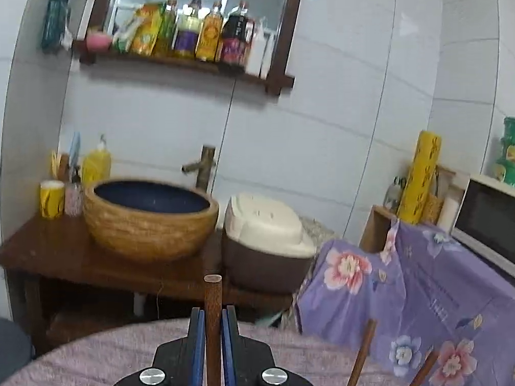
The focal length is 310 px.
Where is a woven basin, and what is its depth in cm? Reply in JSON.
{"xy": [142, 219], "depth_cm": 69.4}
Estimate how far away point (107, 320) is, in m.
0.919
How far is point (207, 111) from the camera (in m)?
1.019
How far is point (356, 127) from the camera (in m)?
1.082
